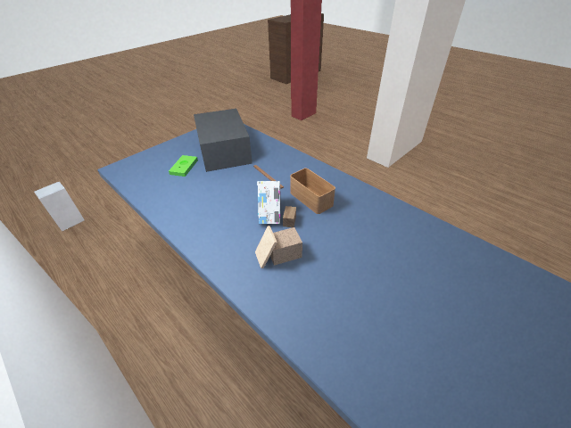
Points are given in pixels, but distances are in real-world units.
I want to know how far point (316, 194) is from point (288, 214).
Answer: About 0.085 m.
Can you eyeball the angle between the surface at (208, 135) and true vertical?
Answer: About 90 deg.
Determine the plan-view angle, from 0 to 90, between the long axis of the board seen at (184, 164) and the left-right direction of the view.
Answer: About 77 deg.
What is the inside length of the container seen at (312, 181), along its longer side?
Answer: About 0.117 m.
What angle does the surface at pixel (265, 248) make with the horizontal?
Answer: About 65 deg.
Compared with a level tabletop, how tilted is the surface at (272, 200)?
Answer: About 56 deg.
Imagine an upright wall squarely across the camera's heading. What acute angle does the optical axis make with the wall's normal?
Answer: About 42 deg.
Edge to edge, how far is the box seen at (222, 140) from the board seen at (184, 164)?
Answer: About 0.017 m.
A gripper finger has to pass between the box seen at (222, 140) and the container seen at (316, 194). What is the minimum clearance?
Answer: About 0.189 m.
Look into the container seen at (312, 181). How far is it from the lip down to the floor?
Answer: About 0.057 m.
